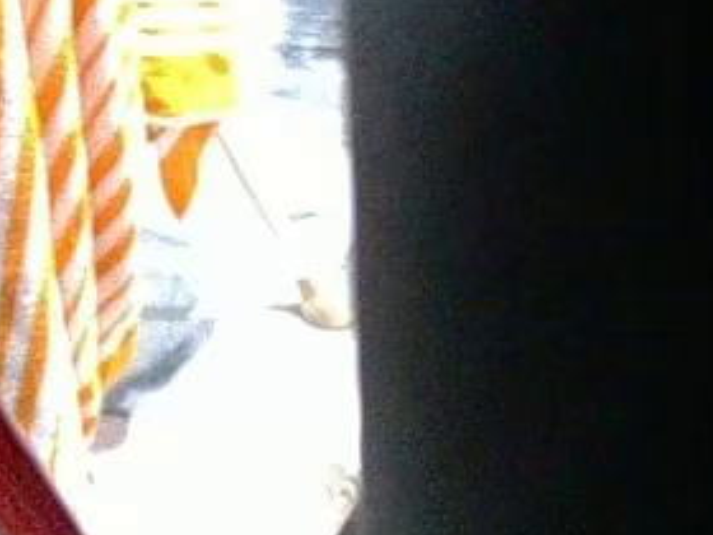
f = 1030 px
> Find the distance between the spot at [530, 90] and the camera. Reply in plain English.
The camera is 53 millimetres from the spot at [530, 90].
> Compare the orange-and-white striped cloth with the spot at [528, 520]: which one is closer to the camera? Reply in plain English.
The closer one is the spot at [528, 520].
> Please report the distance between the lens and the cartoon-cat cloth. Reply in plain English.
There isn't a cartoon-cat cloth in this view.
> From this vantage point, how far off is the spot at [120, 225]? Reply in plain English.
About 967 millimetres.
